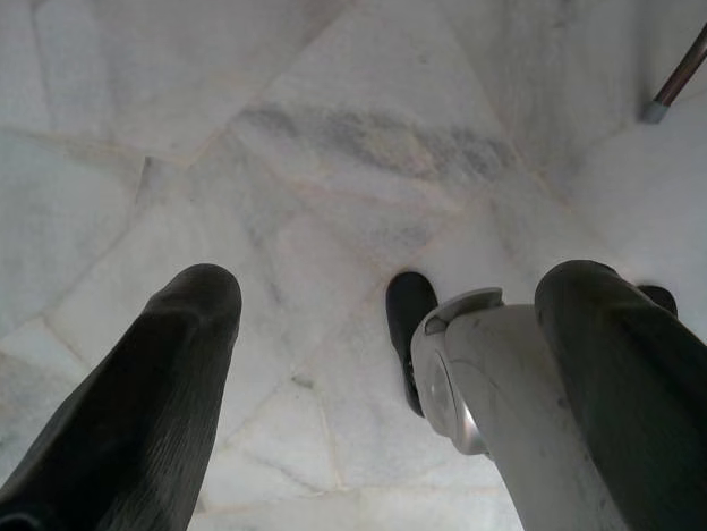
What is the depth value of the pale floor tiles at (331, 140)? Use a full sentence. Seen from the camera, the pale floor tiles at (331, 140) lies at a depth of 594 mm.
Camera distance of pixel (605, 28)? Use a full sentence. The camera is separated from pixel (605, 28) by 581 mm.
Camera-to-pixel (432, 108) range? Use a full sentence. Measured from the camera, pixel (432, 108) is 589 mm away.
Camera-to-pixel (563, 232) range? Use a full sentence. Pixel (563, 232) sits 580 mm from the camera.
How much distance separates the camera from pixel (406, 158)? Use a full sentence. The distance between the lens and pixel (406, 158) is 590 mm.
Find the distance between pixel (34, 357) and the camera. Use a full sentence. From where the picture was taken, pixel (34, 357) is about 608 mm away.
